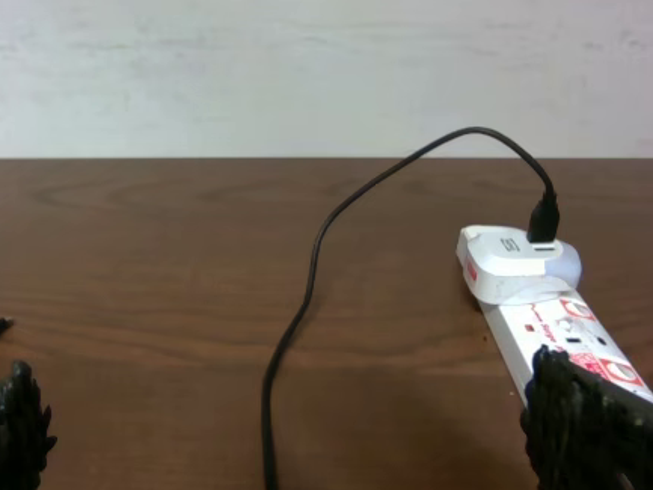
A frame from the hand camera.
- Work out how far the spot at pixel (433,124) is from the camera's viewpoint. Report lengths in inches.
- 23.6 inches.
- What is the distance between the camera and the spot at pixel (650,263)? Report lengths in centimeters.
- The camera is 43.7 centimeters from the spot at pixel (650,263).
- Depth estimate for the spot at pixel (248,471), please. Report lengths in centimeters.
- That's 26.1 centimeters.
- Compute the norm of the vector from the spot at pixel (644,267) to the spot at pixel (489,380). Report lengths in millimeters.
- Around 204 millimeters.
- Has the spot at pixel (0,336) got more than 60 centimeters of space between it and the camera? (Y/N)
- N
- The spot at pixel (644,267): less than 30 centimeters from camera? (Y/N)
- N
